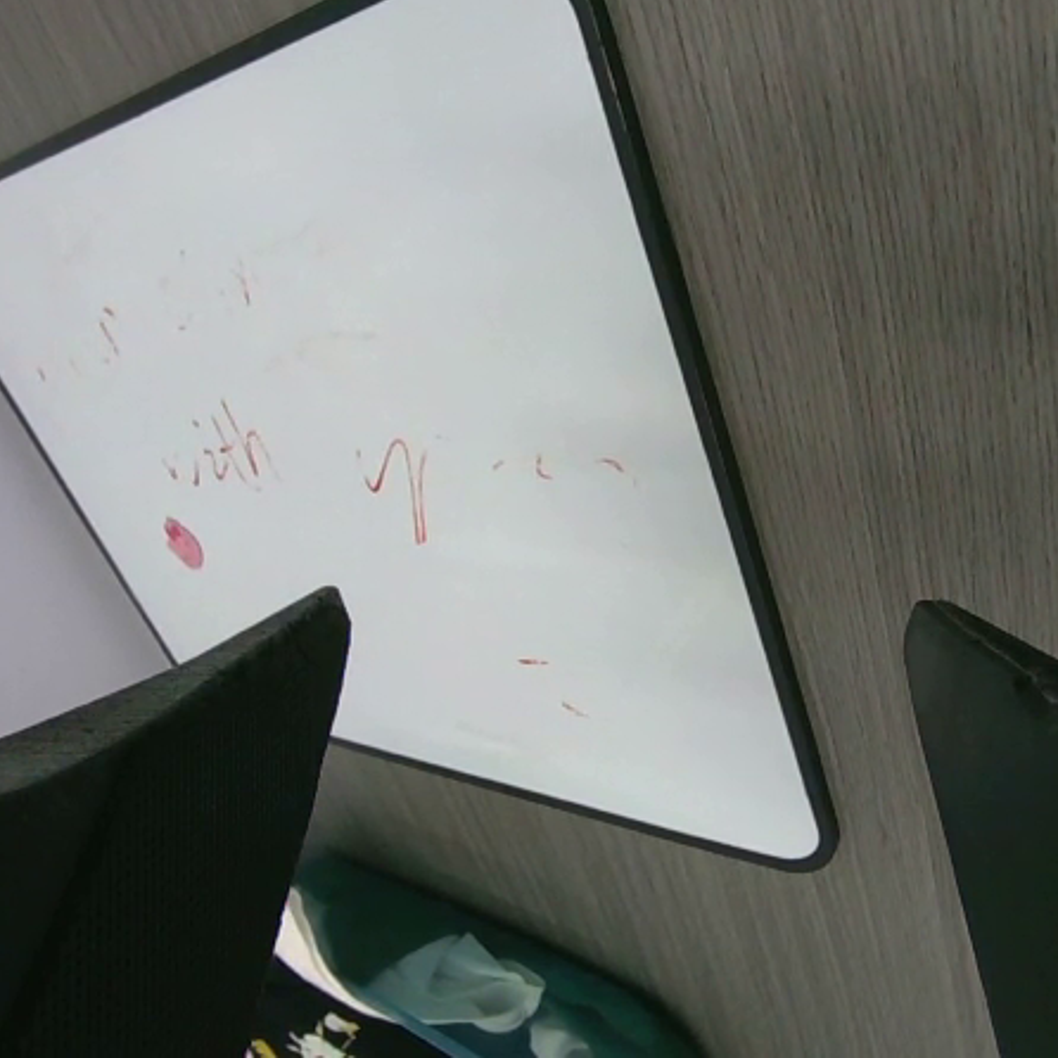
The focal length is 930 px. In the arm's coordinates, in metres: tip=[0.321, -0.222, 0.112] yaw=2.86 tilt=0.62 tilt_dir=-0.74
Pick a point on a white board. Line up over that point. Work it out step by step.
White board: pixel (330, 316)
Where the gripper would land: (864, 370)
Error right in the picture ≈ -0.178 m
Error up in the picture ≈ -0.026 m (measured parallel to the ground, though from here the point appears above the landing spot)
Picture right, in the arm's axes = (cos(yaw), sin(yaw)) = (cos(2.86), sin(2.86)) = (-0.961, 0.278)
Picture up, in the arm's axes = (-sin(yaw), cos(yaw)) = (-0.278, -0.961)
Move = error right × picture right + error up × picture up = -0.178 × (-0.961, 0.278) + (-0.026) × (-0.278, -0.961) = (0.178, -0.024) m
Goal = tip + move = (0.321, -0.222) + (0.178, -0.024) = (0.499, -0.246) m
Distance to move = √(0.178² + (-0.024)²) = 0.180 m
Lined up to begin with (within 0.02 m)? 0.180 ≥ 0.02, so no
